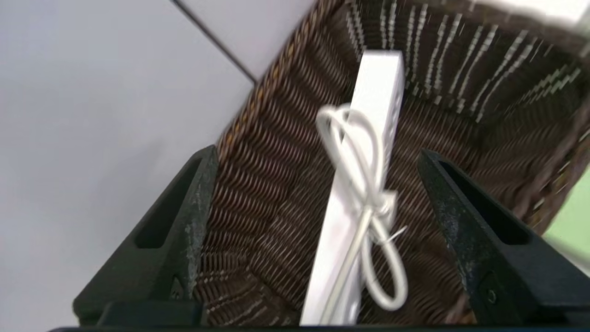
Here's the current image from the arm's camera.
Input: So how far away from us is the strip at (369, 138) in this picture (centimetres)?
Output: 22.2
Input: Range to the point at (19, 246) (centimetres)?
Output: 17.5
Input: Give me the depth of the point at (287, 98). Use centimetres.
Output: 24.9
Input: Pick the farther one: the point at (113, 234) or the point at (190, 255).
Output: point at (113, 234)
